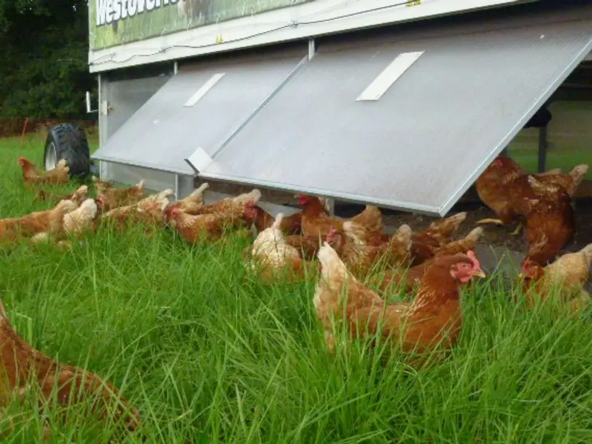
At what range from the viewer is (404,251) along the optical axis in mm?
3588

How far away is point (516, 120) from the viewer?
265 centimetres

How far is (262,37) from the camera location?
16.7 ft

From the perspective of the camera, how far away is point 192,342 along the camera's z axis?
2637 millimetres

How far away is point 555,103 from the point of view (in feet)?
19.2

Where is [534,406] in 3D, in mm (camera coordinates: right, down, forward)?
(582, 451, 1951)

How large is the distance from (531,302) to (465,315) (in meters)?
0.27

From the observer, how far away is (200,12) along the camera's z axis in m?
6.02

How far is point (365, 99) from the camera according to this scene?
11.9ft

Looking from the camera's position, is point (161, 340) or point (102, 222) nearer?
point (161, 340)

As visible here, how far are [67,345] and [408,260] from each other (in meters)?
1.64

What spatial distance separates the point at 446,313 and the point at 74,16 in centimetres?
2737

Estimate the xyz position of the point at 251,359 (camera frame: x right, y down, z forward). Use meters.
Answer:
(-0.13, 0.40, 2.33)

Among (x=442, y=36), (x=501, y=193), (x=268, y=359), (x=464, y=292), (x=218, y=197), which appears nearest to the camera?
(x=268, y=359)

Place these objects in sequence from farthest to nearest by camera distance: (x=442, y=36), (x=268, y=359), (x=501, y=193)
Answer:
(x=501, y=193) > (x=442, y=36) > (x=268, y=359)

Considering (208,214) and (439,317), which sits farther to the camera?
(208,214)

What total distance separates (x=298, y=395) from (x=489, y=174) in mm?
2708

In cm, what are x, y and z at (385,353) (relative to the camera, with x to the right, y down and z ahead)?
(26, 38, 231)

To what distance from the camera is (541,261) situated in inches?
143

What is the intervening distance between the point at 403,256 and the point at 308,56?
164cm

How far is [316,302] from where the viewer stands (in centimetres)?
256

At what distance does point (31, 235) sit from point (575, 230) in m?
2.88

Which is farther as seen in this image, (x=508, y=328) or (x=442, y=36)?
(x=442, y=36)
